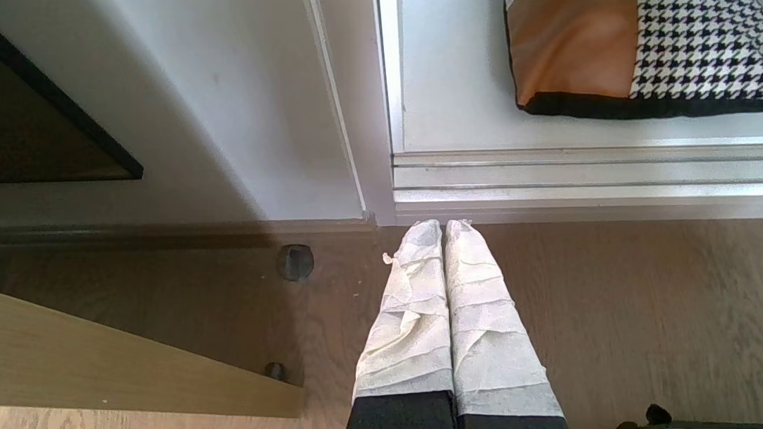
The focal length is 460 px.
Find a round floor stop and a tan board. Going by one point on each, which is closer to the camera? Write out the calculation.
Round floor stop: pixel (294, 260), depth ≈ 77.0 cm
Tan board: pixel (82, 359), depth ≈ 23.6 cm
Depths: 23.6 < 77.0
Answer: tan board
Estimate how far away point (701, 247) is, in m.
0.765
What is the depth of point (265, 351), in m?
0.732
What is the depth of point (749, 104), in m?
0.667
